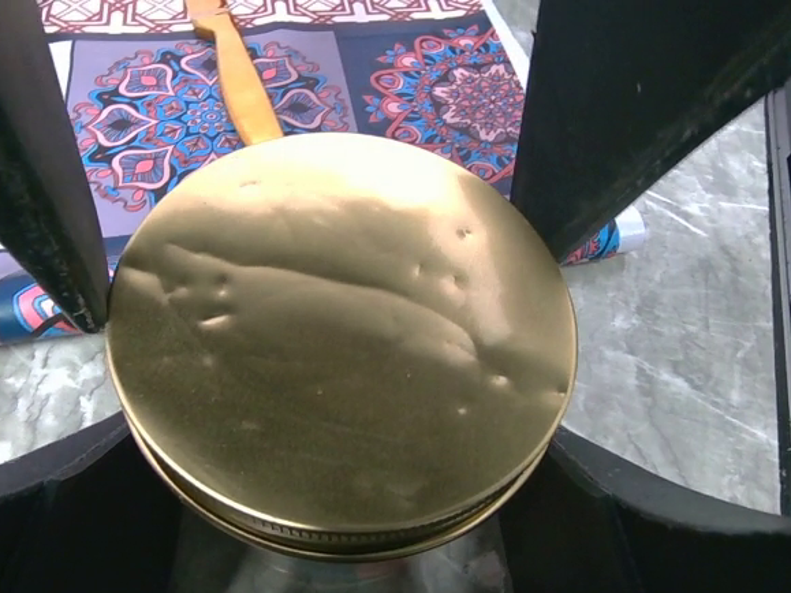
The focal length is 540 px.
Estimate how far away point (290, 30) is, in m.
0.244
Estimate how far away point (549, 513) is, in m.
0.096
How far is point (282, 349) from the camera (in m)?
0.086
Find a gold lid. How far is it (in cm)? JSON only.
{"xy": [340, 334], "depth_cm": 8.8}
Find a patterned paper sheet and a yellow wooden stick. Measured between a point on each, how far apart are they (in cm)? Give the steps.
Patterned paper sheet: pixel (414, 71), depth ≈ 23.3 cm
Yellow wooden stick: pixel (247, 101), depth ≈ 21.3 cm
Difference in the image plane ≈ 7.2 cm
Depth difference = 23.3 - 21.3 = 2.0 cm
Straight-line distance = √(difference in the image plane² + depth difference²) = √(7.2² + 2.0²) = 7.5 cm
